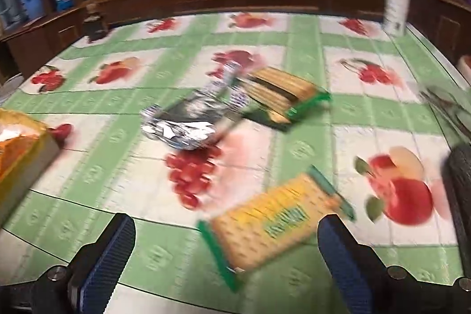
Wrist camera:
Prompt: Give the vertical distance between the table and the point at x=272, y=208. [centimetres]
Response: 1.9 cm.

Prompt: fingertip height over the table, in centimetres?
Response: 7.2 cm.

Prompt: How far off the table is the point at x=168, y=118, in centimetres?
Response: 2.9 cm.

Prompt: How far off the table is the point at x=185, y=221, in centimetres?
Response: 0.0 cm.

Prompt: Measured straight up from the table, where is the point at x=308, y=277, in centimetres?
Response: 0.0 cm.

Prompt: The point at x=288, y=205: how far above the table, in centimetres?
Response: 1.8 cm.

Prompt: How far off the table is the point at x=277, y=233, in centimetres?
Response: 1.9 cm.

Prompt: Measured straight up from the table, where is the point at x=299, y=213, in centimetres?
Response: 1.9 cm.

